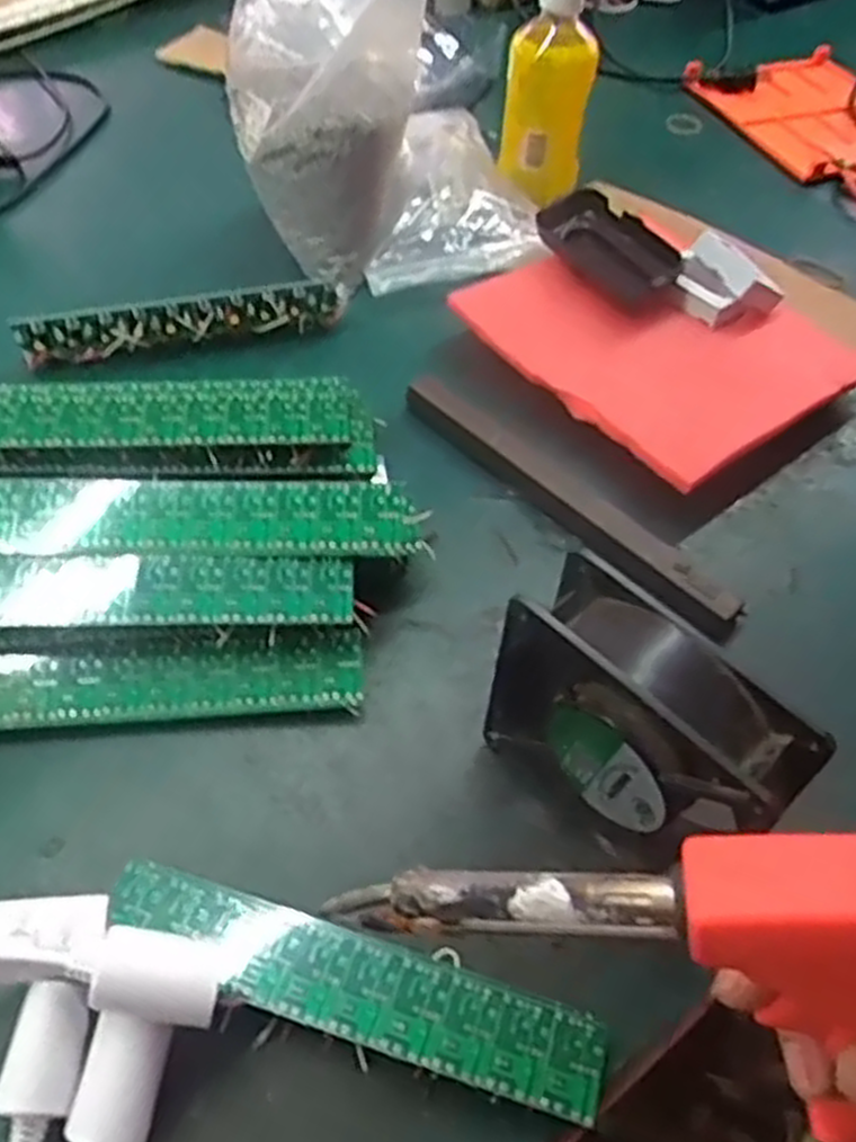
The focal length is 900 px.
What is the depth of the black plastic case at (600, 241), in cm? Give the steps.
Opposite edges: (552, 203), (664, 291)
Physical size ≈ 9.8 cm
Apparent size = √((664 - 552)² + (291 - 203)²) = 142 px
Depth = focal length × physical size / apparent size = 900 × 9.8 / 142 = 62.1 cm
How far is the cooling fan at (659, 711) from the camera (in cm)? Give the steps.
Opposite edges: (508, 603), (782, 816)
Physical size ≈ 14.0 cm
Apparent size = √((782 - 508)² + (816 - 603)²) = 347 px
Depth = focal length × physical size / apparent size = 900 × 14.0 / 347 = 36.3 cm
